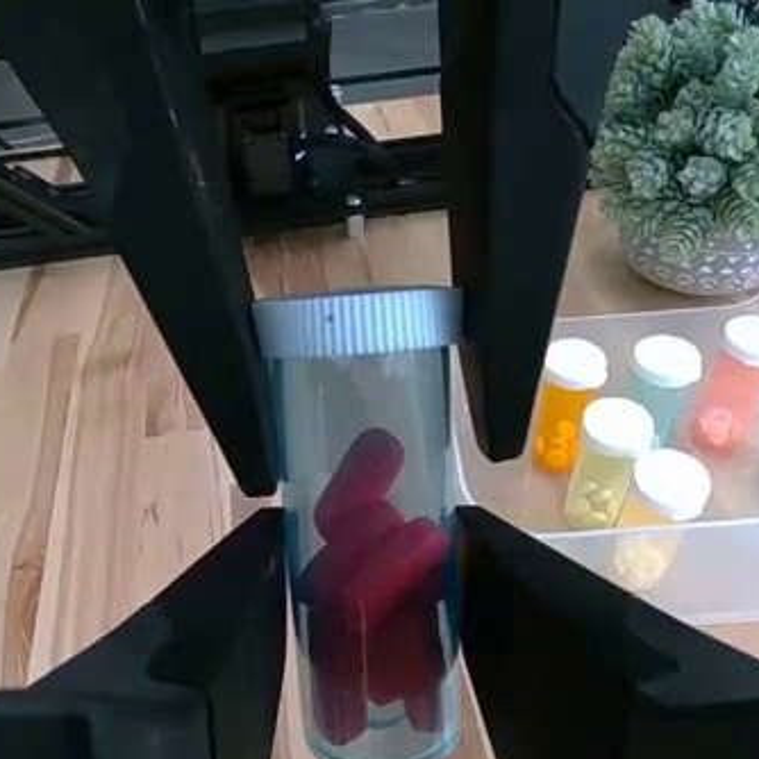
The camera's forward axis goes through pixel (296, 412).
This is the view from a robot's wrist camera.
**Question:** How far and in which direction is the green plant from the gripper's fingertips? Give it as x, y, z in inches using camera axes x right, y down, z forward.
**Answer:** [7.3, -5.5, 9.0]

